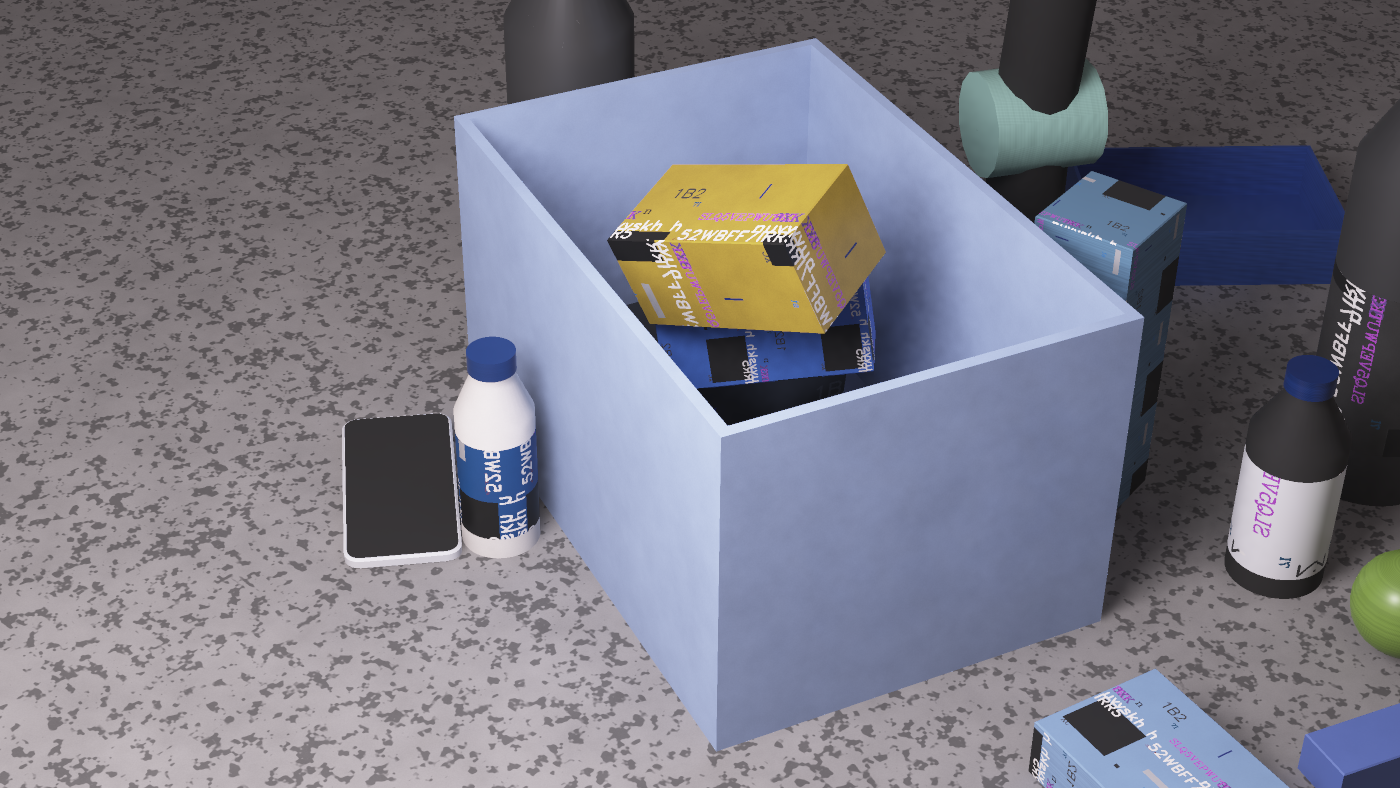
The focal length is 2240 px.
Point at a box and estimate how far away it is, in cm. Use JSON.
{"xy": [748, 246], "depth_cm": 126.5}
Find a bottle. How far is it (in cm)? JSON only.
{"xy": [496, 453], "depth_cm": 135.9}
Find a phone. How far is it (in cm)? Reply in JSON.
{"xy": [399, 491], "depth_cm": 144.8}
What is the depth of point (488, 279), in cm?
143.9
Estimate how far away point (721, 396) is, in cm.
147.4
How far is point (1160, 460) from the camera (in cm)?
149.4
